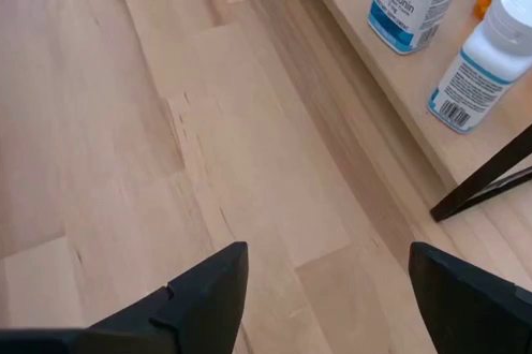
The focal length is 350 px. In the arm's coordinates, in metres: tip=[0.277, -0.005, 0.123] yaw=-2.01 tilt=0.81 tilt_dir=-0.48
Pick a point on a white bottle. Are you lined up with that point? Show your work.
White bottle: at (525, 25)
Where the gripper would land, going straight down: (307, 310)
Gap right in the picture ≈ 0.104 m
Gap up in the picture ≈ 0.124 m
Picture right, in the arm's axes = (cos(yaw), sin(yaw)) = (cos(-2.01), sin(-2.01)) = (-0.425, -0.905)
Picture up, in the arm's axes = (-sin(yaw), cos(yaw)) = (0.905, -0.425)
Move = gap right × picture right + gap up × picture up = 0.104 × (-0.425, -0.905) + 0.124 × (0.905, -0.425) = (0.068, -0.147) m
Goal = tip + move = (0.277, -0.005) + (0.068, -0.147) = (0.345, -0.152) m
Distance to move = √(0.068² + (-0.147)²) = 0.162 m
Lined up (within 0.02 m)? 0.162 ≥ 0.02, so no
